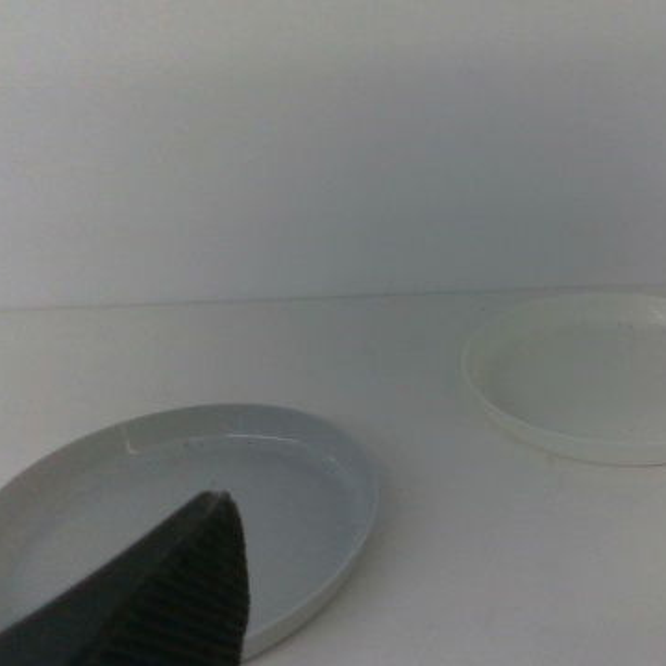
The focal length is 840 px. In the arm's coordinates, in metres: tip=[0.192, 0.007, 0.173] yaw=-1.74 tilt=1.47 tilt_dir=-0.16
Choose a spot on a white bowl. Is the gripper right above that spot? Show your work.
White bowl: pixel (622, 376)
Spot straight below the gripper: below the picture
Error right in the picture ≈ 0.097 m
Error up in the picture ≈ 0.378 m
Picture right, in the arm's axes = (cos(yaw), sin(yaw)) = (cos(-1.74), sin(-1.74)) = (-0.168, -0.986)
Picture up, in the arm's axes = (-sin(yaw), cos(yaw)) = (0.986, -0.168)
Move = error right · picture right + error up · picture up = 0.097 · (-0.168, -0.986) + 0.378 · (0.986, -0.168) = (0.356, -0.159) m
New position = tip + move = (0.192, 0.007) + (0.356, -0.159) = (0.548, -0.152) m
Length of the move = √(0.356² + (-0.159)²) = 0.390 m
Lined up (within 0.02 m)? 0.390 ≥ 0.02, so no
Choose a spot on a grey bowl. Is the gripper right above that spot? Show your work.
Grey bowl: pixel (274, 496)
Spot straight below the gripper: below the picture
Error right in the picture ≈ -0.102 m
Error up in the picture ≈ 0.252 m
Picture right, in the arm's axes = (cos(yaw), sin(yaw)) = (cos(-1.74), sin(-1.74)) = (-0.168, -0.986)
Picture up, in the arm's axes = (-sin(yaw), cos(yaw)) = (0.986, -0.168)
Move = error right · picture right + error up · picture up = -0.102 · (-0.168, -0.986) + 0.252 · (0.986, -0.168) = (0.266, 0.058) m
New position = tip + move = (0.192, 0.007) + (0.266, 0.058) = (0.458, 0.065) m
Length of the move = √(0.266² + 0.058²) = 0.272 m
Lined up (within 0.02 m)? 0.272 ≥ 0.02, so no
